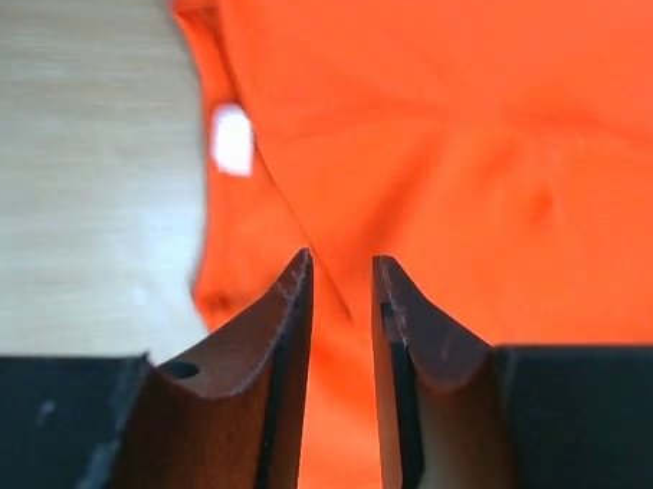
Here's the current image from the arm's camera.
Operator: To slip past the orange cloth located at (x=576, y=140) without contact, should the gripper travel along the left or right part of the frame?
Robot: Left
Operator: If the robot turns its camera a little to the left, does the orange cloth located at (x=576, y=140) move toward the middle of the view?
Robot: No
